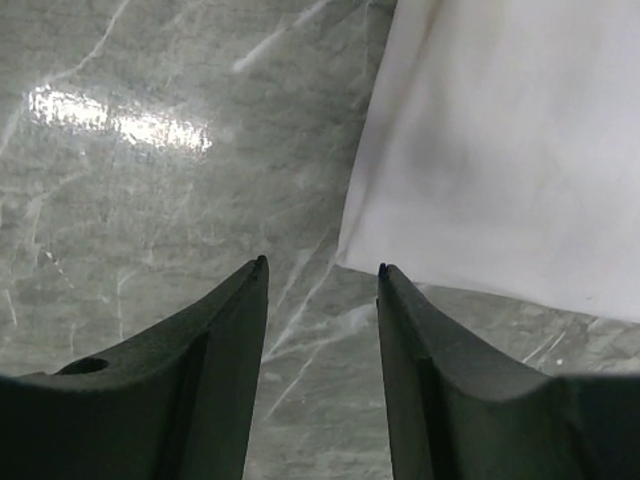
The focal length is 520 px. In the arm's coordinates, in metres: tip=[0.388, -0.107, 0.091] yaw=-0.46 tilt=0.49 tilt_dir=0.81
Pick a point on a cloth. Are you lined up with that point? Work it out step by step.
Cloth: at (563, 147)
Going straight down, the gripper lands at: (302, 178)
Error right in the image ≈ 0.107 m
Error up in the image ≈ 0.015 m
Image right, in the arm's axes = (cos(yaw), sin(yaw)) = (cos(-0.46), sin(-0.46)) = (0.896, -0.444)
Image up, in the arm's axes = (-sin(yaw), cos(yaw)) = (0.444, 0.896)
Move = error right × image right + error up × image up = 0.107 × (0.896, -0.444) + 0.015 × (0.444, 0.896) = (0.103, -0.034) m
New position = tip + move = (0.388, -0.107) + (0.103, -0.034) = (0.491, -0.141) m
Length of the move = √(0.103² + (-0.034)²) = 0.108 m
Lined up (within 0.02 m)? 0.108 ≥ 0.02, so no
